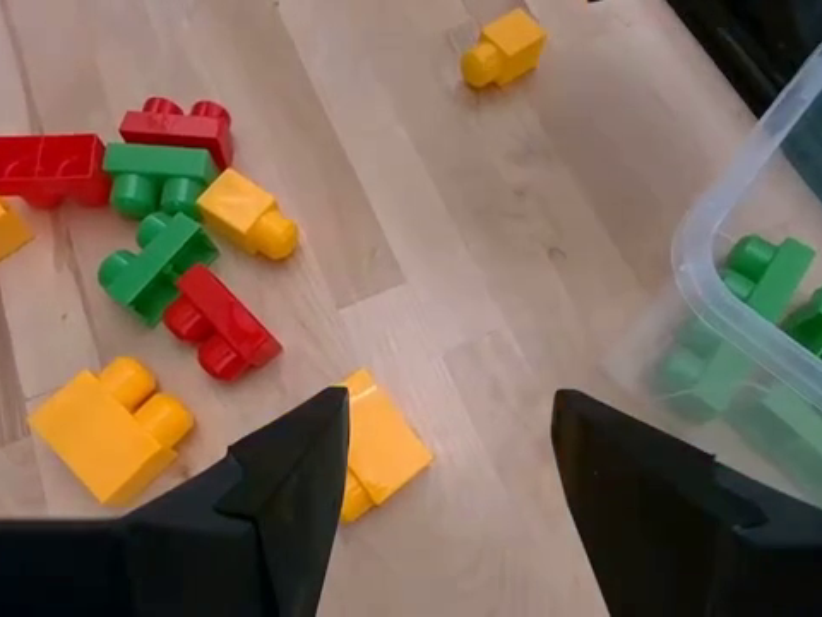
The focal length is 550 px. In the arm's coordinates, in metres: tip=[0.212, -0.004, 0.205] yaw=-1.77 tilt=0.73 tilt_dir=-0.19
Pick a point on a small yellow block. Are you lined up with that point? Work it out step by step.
Small yellow block: pixel (240, 213)
Going straight down, the gripper lands at: (428, 482)
Gap right in the picture ≈ -0.112 m
Gap up in the picture ≈ 0.151 m
Picture right, in the arm's axes = (cos(yaw), sin(yaw)) = (cos(-1.77), sin(-1.77)) = (-0.198, -0.980)
Picture up, in the arm's axes = (-sin(yaw), cos(yaw)) = (0.980, -0.198)
Move = gap right × picture right + gap up × picture up = -0.112 × (-0.198, -0.980) + 0.151 × (0.980, -0.198) = (0.170, 0.080) m
Target = tip + move = (0.212, -0.004) + (0.170, 0.080) = (0.382, 0.076) m
Length of the move = √(0.170² + 0.080²) = 0.188 m
Lined up (within 0.02 m)? 0.188 ≥ 0.02, so no
